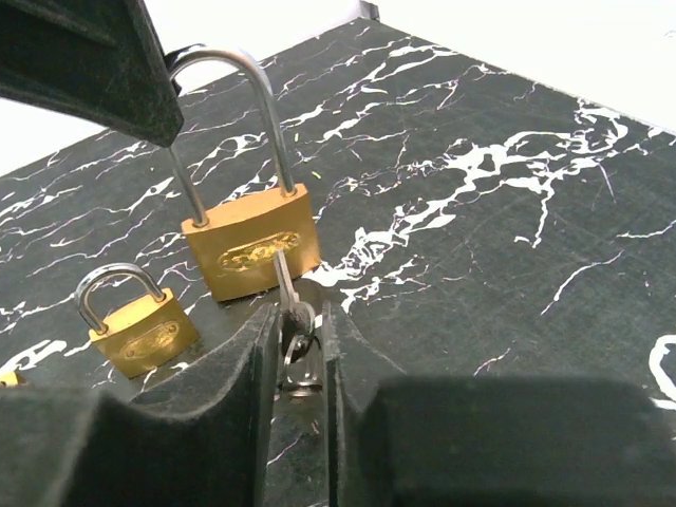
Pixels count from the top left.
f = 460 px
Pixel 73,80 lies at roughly 4.8 inches from the camera.
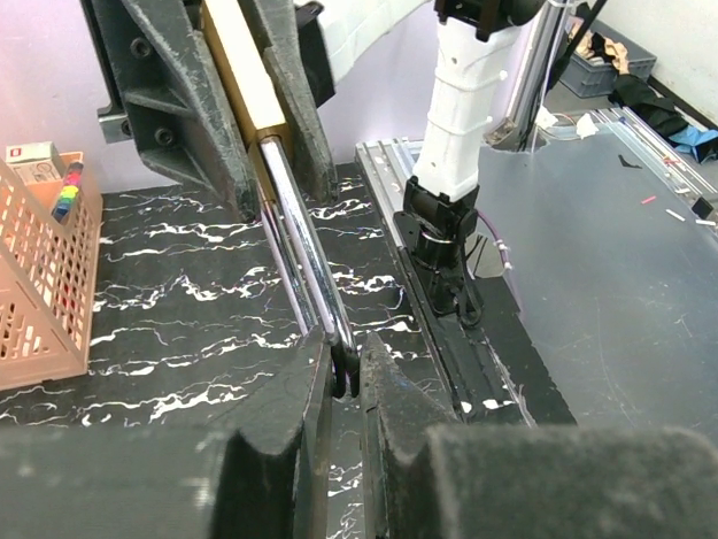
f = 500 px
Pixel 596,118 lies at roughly 38.6 inches from the camera.
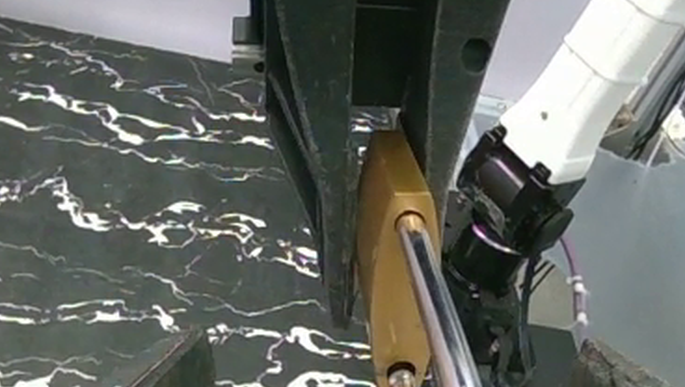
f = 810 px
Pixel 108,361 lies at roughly 21.1 inches from the camera.
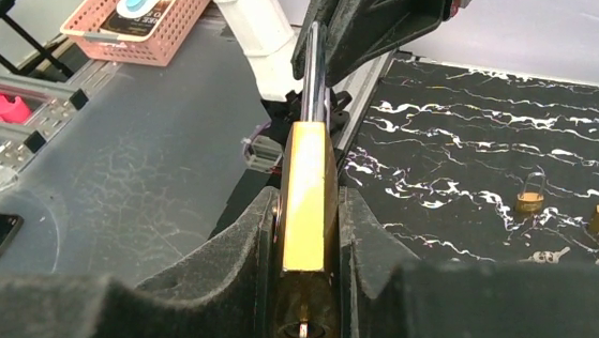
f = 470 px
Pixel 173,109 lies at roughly 32.1 inches from the camera.
